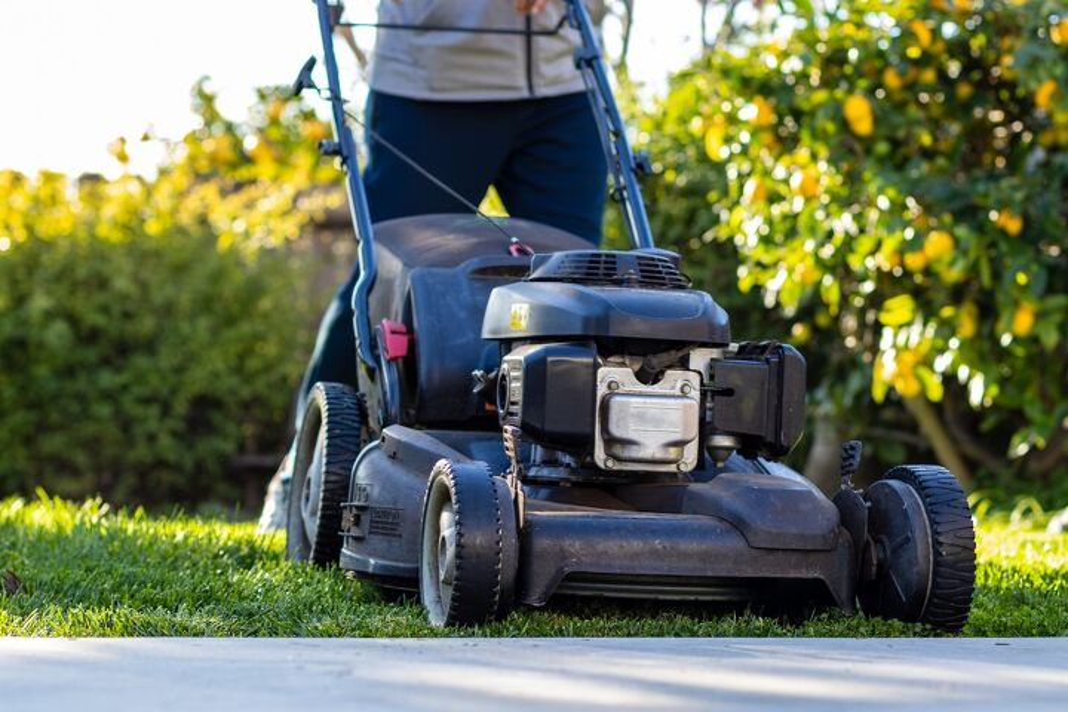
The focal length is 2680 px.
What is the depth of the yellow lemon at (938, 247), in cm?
800.0
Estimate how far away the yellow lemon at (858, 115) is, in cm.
834.7
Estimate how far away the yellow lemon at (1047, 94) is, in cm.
784.6
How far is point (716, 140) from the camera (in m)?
8.927
